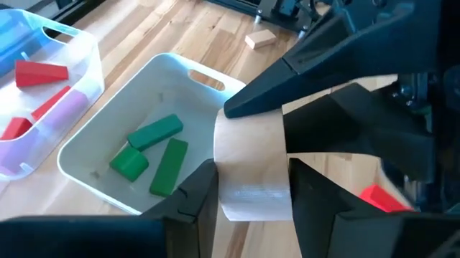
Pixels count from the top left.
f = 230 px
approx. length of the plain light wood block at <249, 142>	1.8 inches
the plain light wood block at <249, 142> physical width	1.1 inches
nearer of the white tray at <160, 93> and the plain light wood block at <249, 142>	the plain light wood block
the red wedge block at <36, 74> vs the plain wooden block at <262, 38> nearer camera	the red wedge block
